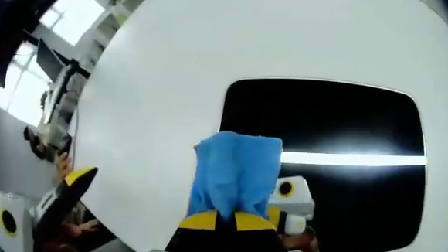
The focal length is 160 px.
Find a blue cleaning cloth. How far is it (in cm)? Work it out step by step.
Pixel: (238, 165)
Edges: (195, 172), (275, 180)
Span in the image = √((275 - 195)² + (180 - 172)²) = 80 px
Physical span ≈ 6.0 cm
Distance = focal length × physical span / span in the image = 160 × 6.0 / 80 = 12.0 cm
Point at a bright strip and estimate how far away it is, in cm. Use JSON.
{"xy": [288, 158], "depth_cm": 12.8}
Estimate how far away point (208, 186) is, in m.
0.111
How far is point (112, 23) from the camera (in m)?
2.772
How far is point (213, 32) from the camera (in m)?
0.226
